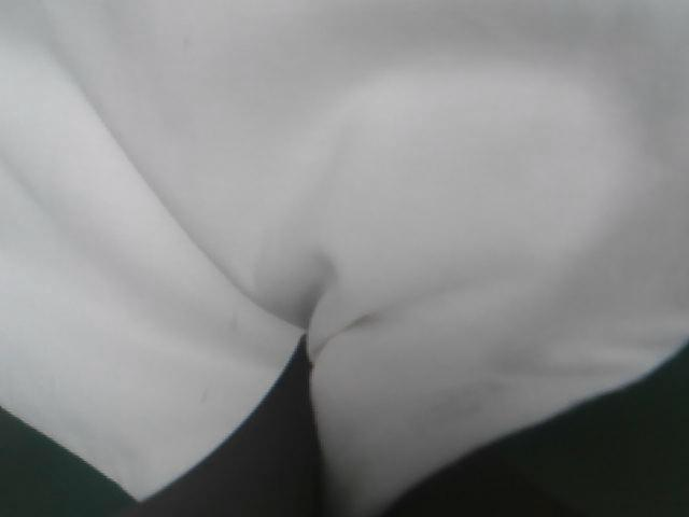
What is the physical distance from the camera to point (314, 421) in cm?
8.3

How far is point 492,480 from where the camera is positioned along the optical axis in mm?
68

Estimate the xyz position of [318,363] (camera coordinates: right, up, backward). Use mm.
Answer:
(-5, -25, -102)

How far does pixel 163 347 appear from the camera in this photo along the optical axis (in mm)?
160

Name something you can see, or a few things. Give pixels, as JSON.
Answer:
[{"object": "T-shirt", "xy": [452, 183]}]

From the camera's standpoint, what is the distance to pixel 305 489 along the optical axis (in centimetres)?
6.4

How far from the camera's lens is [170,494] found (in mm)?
63

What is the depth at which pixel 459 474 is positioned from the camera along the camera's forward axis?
0.227ft

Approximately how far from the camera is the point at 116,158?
0.503 feet

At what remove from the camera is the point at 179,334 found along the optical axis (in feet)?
0.516
